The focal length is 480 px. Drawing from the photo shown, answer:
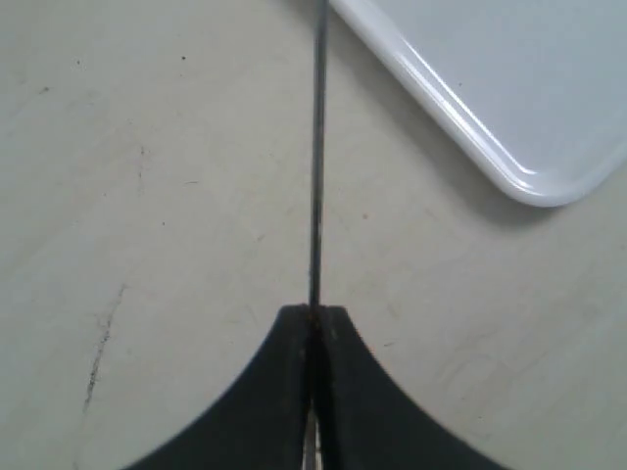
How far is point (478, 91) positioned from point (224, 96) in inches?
5.03

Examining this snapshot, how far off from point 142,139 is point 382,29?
5.24 inches

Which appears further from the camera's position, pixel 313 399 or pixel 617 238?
pixel 617 238

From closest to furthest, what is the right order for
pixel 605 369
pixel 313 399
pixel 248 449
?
pixel 248 449
pixel 313 399
pixel 605 369

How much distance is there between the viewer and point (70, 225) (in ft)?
0.80

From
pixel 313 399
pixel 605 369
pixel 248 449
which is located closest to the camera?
pixel 248 449

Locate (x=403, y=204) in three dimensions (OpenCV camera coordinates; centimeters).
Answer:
(4.6, -0.5, 24.2)

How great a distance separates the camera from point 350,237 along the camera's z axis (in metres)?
0.24

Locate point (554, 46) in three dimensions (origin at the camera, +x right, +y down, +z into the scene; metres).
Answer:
(0.121, -0.083, 0.243)

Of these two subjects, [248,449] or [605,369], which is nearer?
[248,449]

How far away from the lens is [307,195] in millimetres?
243

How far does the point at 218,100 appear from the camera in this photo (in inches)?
9.71

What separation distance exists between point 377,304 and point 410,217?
4.6 cm

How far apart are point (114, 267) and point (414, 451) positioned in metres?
0.21

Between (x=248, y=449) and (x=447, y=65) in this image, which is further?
(x=447, y=65)

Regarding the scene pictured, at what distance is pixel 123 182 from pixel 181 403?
0.374ft

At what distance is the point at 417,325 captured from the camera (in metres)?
0.24

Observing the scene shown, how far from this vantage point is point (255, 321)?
0.24 metres

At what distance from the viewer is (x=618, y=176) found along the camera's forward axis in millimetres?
241

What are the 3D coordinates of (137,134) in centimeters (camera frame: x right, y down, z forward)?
(-8.9, -4.0, 24.7)

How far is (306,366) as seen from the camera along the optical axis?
0.09 metres

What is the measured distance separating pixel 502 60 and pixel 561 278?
112 millimetres

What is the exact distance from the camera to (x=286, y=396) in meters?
0.08
